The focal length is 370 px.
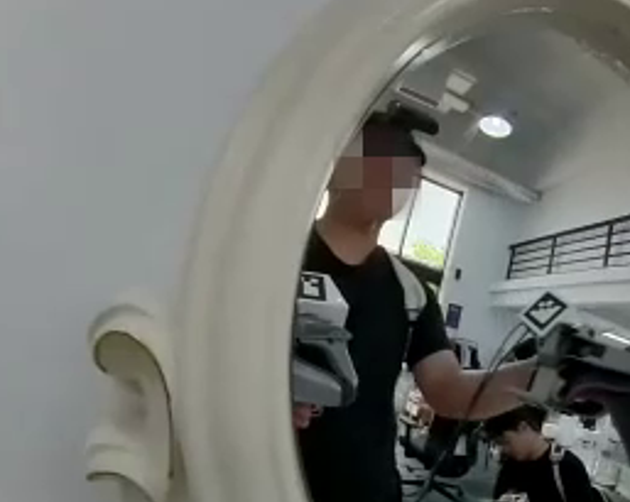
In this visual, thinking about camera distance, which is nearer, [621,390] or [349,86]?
[349,86]

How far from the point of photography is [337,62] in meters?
0.187

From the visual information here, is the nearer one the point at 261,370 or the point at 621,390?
the point at 261,370

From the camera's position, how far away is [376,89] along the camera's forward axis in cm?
19.2

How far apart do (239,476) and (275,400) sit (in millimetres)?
39

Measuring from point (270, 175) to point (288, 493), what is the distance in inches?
5.65

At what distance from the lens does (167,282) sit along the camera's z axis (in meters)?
0.172

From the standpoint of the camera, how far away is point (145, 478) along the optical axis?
0.514ft

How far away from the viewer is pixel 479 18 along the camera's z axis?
0.228 metres

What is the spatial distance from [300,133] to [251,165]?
1.02 inches

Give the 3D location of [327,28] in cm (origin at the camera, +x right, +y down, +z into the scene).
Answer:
(-0.1, -11.2, 19.0)

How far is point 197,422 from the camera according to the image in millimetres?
157

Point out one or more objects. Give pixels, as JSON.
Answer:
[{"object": "mirror", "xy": [501, 302]}]

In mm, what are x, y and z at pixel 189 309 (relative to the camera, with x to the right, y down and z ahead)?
(-53, 23, 165)

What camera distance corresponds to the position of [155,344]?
6.34 inches

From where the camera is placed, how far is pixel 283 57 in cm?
18.7

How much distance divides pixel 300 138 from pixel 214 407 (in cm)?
12.3
